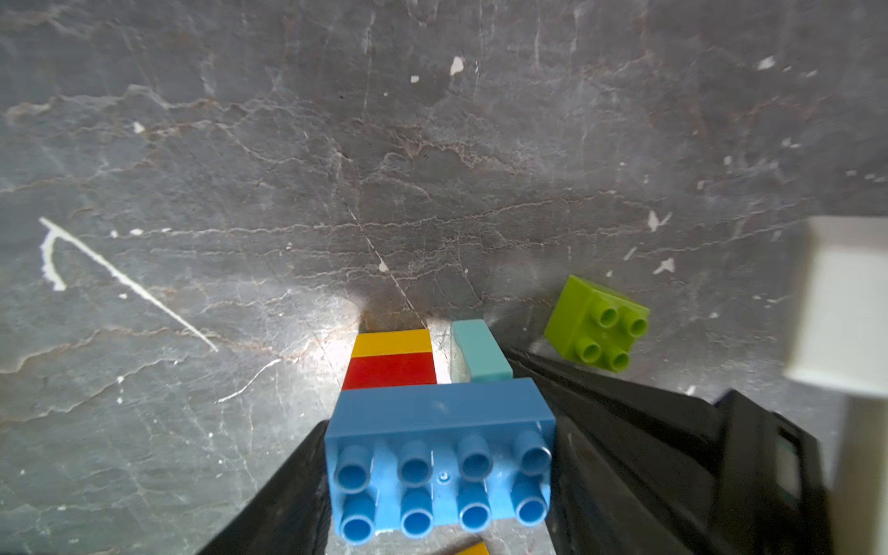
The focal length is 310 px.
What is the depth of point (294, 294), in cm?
12.8
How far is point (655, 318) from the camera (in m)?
0.16
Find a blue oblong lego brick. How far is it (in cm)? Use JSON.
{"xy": [439, 432], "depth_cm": 7.8}
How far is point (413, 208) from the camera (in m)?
0.13
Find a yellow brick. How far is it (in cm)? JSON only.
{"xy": [391, 341], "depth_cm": 12.6}
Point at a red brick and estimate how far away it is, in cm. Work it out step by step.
Pixel: (391, 371)
Opposite edges: (346, 373), (434, 367)
Apparent size = √((434 − 346)² + (373 − 367)²) = 88 px
Real size ≈ 3.0 cm
Depth = focal length × real size / apparent size = 310 × 3.0 / 88 = 10.6 cm
